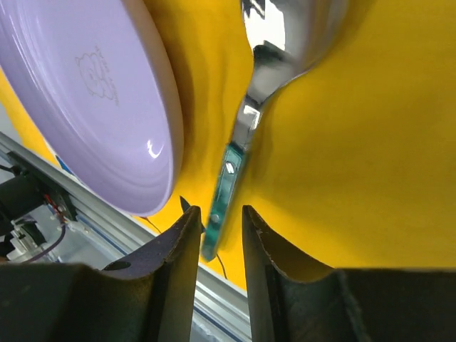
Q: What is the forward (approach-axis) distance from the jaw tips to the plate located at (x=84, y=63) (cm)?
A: The along-axis distance from the fingertips to the plate located at (x=84, y=63) works out to 10.2 centimeters.
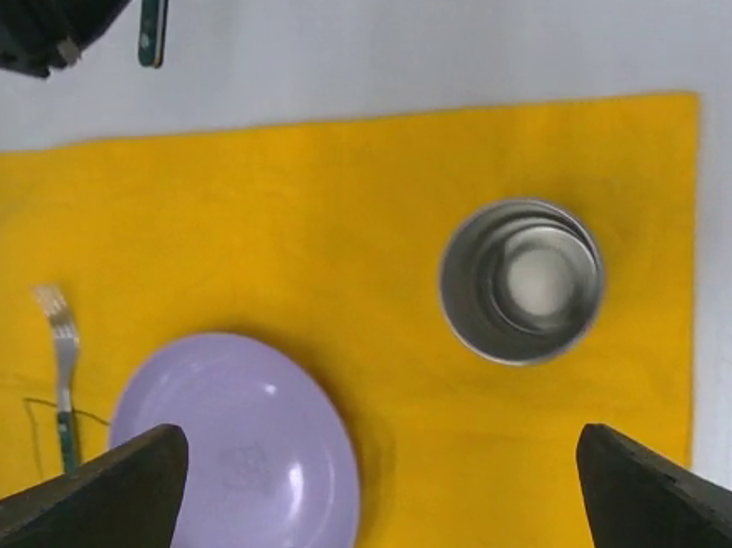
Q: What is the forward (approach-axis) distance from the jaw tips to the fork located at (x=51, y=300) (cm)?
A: The along-axis distance from the fingertips to the fork located at (x=51, y=300) works out to 27.3 centimeters.
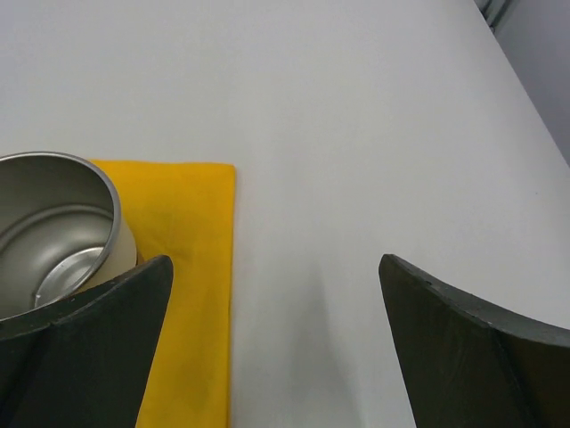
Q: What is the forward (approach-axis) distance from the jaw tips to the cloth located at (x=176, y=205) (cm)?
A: The along-axis distance from the fingertips to the cloth located at (x=176, y=205) works out to 8.2 centimeters.
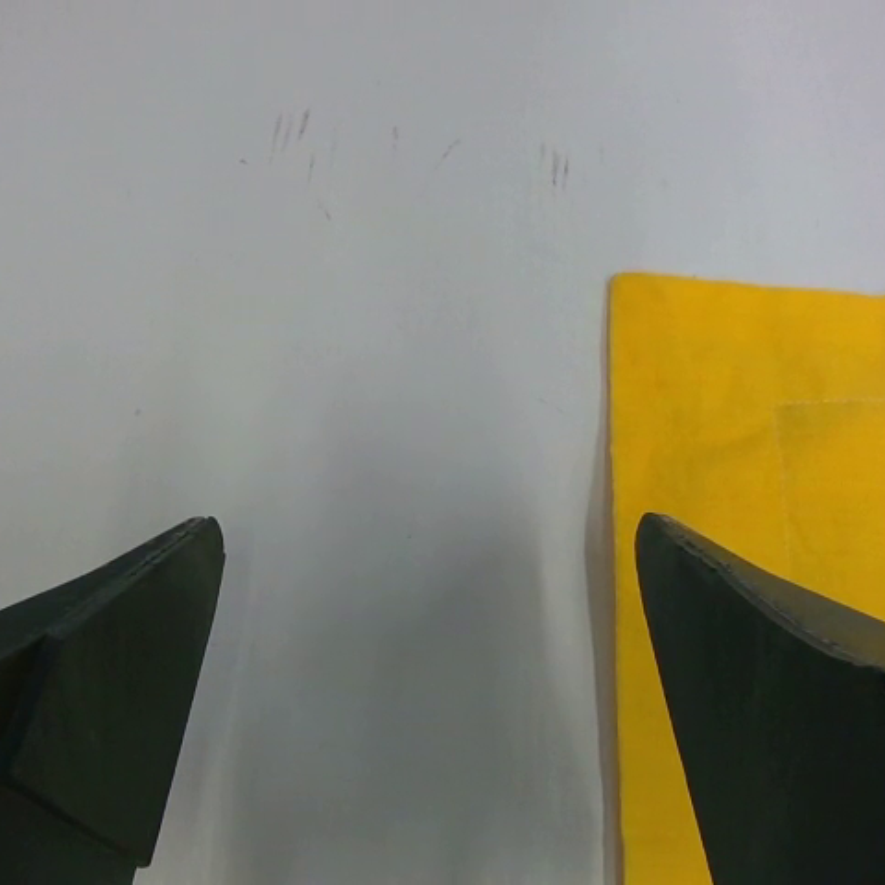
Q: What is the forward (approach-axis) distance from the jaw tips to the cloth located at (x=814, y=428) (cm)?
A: The along-axis distance from the fingertips to the cloth located at (x=814, y=428) works out to 5.1 centimeters.
